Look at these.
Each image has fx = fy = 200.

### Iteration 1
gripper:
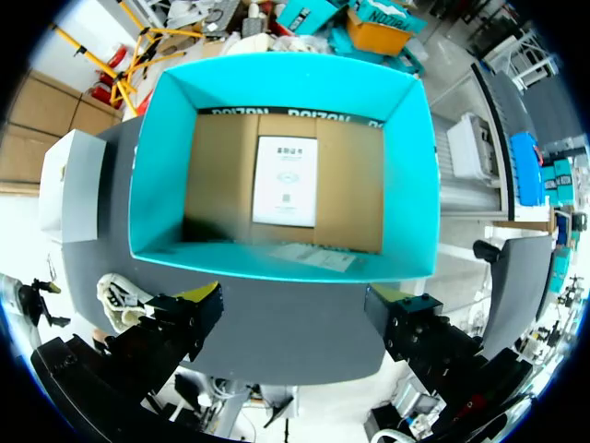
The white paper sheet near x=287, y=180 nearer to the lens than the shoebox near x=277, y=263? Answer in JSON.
{"value": false}

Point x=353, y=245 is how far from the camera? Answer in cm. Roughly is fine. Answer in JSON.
{"value_cm": 34}

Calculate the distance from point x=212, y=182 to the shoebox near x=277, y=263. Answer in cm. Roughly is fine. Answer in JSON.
{"value_cm": 21}


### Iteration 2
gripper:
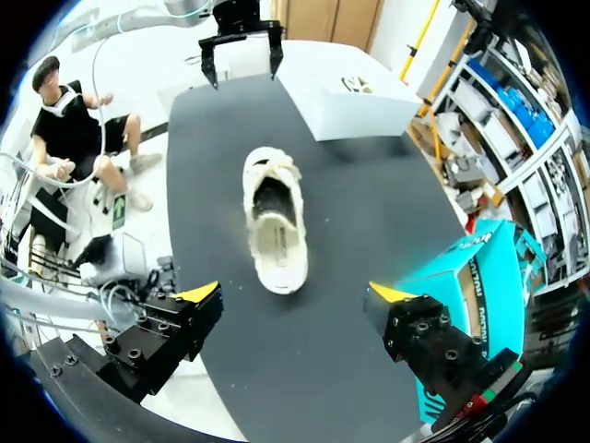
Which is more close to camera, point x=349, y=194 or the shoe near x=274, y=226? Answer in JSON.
{"value": "shoe near x=274, y=226"}

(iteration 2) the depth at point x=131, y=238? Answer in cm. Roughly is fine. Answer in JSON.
{"value_cm": 77}

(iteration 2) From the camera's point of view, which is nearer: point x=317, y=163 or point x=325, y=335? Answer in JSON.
{"value": "point x=325, y=335"}

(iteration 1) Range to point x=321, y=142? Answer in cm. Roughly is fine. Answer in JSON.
{"value_cm": 34}

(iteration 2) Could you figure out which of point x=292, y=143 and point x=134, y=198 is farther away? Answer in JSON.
{"value": "point x=134, y=198"}

